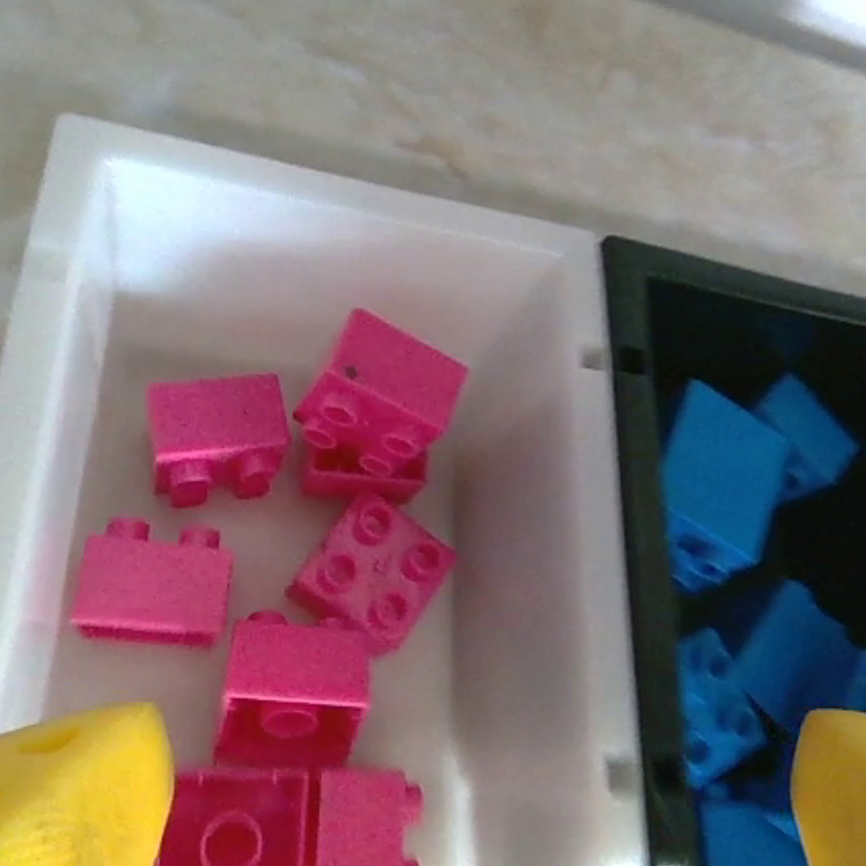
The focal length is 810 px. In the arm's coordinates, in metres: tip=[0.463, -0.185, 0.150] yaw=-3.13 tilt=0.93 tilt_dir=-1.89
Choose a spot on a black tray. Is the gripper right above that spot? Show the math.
Black tray: pixel (654, 574)
Where the gripper would land: (299, 771)
Error right in the image ≈ 0.059 m
Error up in the image ≈ 0.038 m
Image right, in the arm's axes = (cos(yaw), sin(yaw)) = (cos(-3.13), sin(-3.13)) = (-1.000, -0.012)
Image up, in the arm's axes = (-sin(yaw), cos(yaw)) = (0.012, -1.000)
Move = error right * image right + error up * image up = 0.059 * (-1.000, -0.012) + 0.038 * (0.012, -1.000) = (-0.059, -0.039) m
Target = tip + move = (0.463, -0.185) + (-0.059, -0.039) = (0.404, -0.224) m
Distance to move = sqrt((-0.059)^2 + (-0.039)^2) = 0.071 m
Lined up (within 0.02 m)? 0.071 >= 0.02, so no
